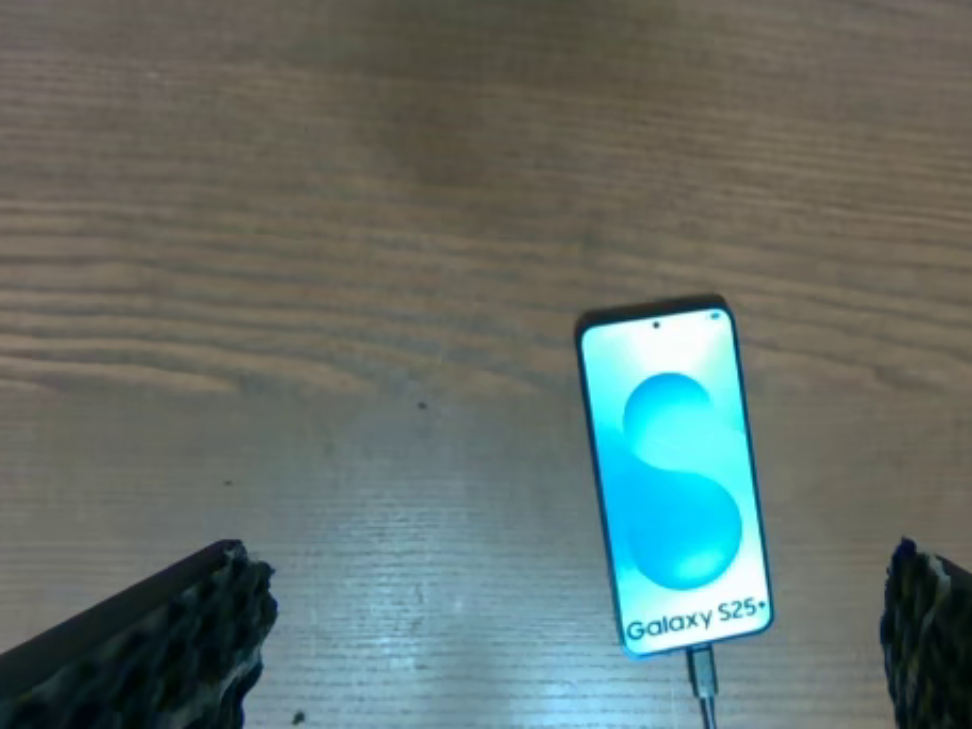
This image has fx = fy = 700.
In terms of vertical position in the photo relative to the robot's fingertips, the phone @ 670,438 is further up.
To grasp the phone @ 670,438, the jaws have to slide right.
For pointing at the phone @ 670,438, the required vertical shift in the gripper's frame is down.
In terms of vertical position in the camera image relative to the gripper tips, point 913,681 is further down.
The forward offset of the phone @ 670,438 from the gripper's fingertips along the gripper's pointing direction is 19.8 cm.
